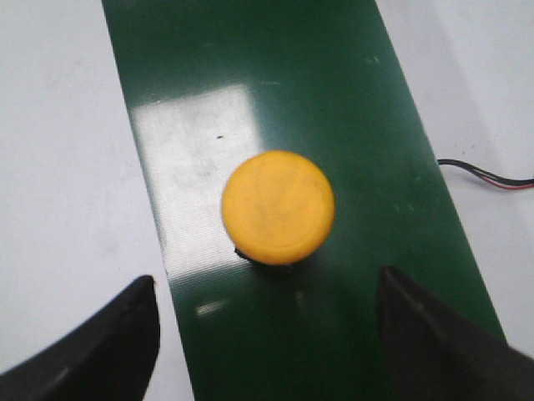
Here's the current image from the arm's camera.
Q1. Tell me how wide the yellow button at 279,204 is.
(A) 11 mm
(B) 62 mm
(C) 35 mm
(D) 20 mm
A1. C

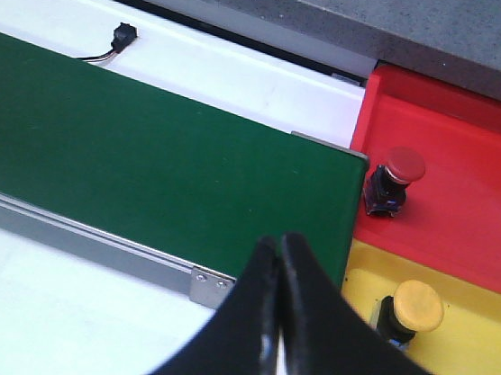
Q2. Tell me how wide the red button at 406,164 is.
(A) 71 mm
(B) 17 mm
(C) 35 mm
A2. C

